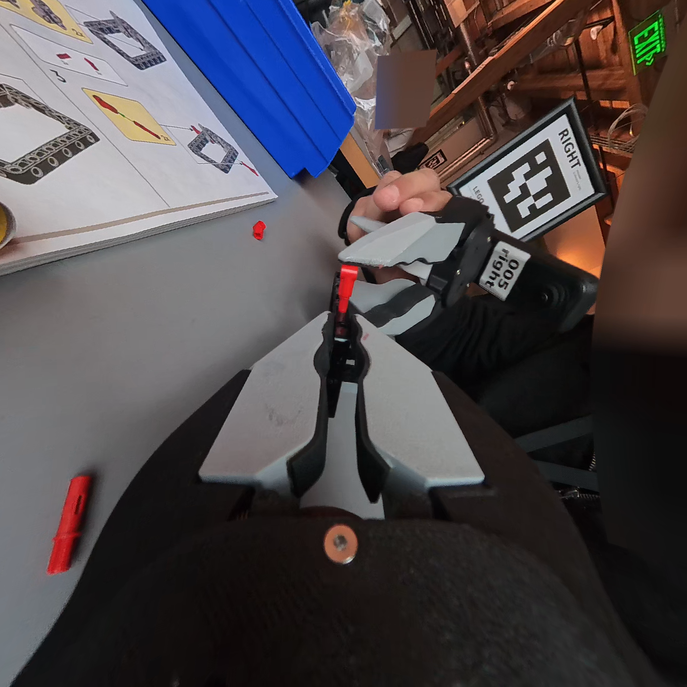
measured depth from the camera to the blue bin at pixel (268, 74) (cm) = 29.5
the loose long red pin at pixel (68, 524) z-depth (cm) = 8.2
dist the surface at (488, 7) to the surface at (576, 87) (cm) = 264.3
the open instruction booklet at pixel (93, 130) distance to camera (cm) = 14.9
